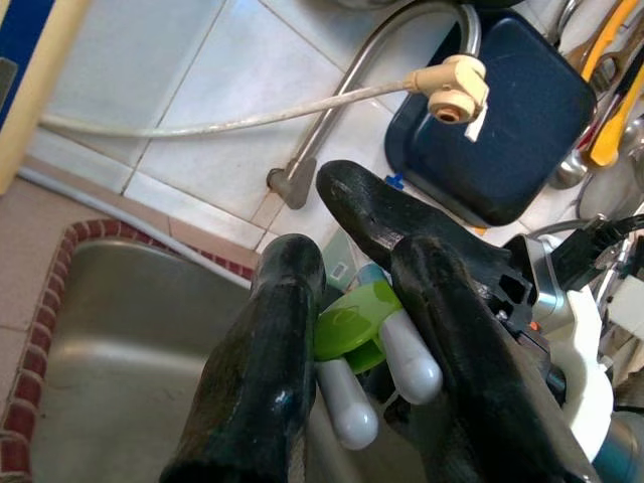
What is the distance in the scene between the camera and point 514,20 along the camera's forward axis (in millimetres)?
525

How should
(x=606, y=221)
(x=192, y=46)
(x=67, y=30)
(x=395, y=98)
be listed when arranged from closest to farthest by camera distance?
1. (x=606, y=221)
2. (x=67, y=30)
3. (x=192, y=46)
4. (x=395, y=98)

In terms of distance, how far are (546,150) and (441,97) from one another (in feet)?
1.103

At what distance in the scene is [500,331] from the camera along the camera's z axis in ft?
0.217

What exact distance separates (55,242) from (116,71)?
20.0cm

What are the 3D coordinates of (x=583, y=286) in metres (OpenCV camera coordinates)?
(0.113, 0.020, 0.176)

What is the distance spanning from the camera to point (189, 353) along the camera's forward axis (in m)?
0.510

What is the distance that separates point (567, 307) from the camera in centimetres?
17.2

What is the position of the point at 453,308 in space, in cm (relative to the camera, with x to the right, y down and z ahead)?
(2.2, 1.2, 7.0)

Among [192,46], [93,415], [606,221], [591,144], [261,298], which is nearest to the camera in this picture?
[261,298]

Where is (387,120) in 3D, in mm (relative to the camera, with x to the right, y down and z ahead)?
(91, -174, 588)

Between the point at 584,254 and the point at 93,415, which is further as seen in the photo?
the point at 93,415

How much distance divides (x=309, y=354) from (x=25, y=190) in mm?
404

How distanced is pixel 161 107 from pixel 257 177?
144mm

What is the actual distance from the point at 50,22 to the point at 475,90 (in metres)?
0.332

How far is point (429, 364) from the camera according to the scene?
66mm

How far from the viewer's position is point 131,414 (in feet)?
1.370

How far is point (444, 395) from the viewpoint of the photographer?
6.4 cm

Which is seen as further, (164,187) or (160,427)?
(164,187)

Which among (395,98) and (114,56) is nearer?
(114,56)

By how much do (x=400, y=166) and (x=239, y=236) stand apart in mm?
257

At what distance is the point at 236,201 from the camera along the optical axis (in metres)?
0.546

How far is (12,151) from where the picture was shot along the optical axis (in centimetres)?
28.2
